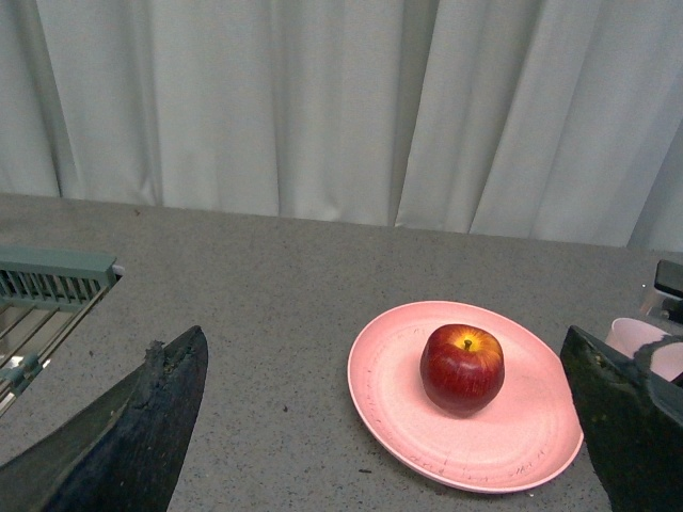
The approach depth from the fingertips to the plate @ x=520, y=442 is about 174 mm.
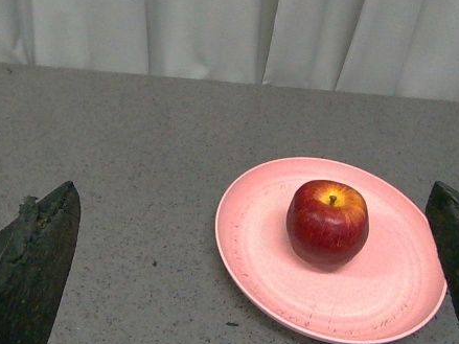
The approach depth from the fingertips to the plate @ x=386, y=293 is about 176 mm.
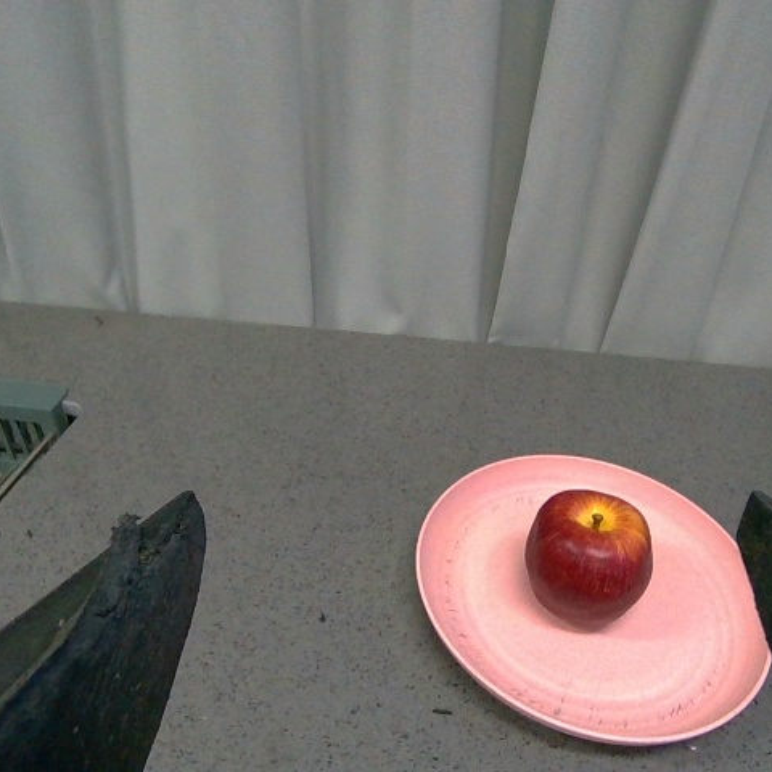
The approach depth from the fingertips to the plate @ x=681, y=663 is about 176 mm.
